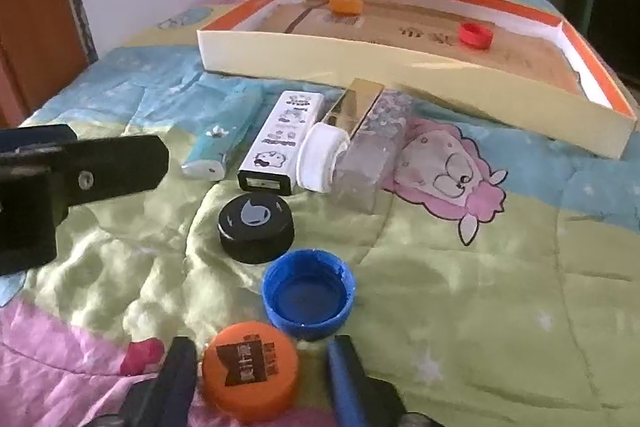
Question: The black cap @ [256, 227] needs to end up where the dark label @ [251, 371] is; how far left/right, up/down and forward/back should it go by the camera's axes?
Answer: 0.001 m to the left / 0.043 m down / 0.038 m back

Question: is the black cap @ [256, 227] less than 0.049 m across
(Y/N)
Answer: Y

Question: To bring the blue cap @ [306, 294] over to the black cap @ [256, 227], does the robot need to move it down or up in the image?
Answer: up

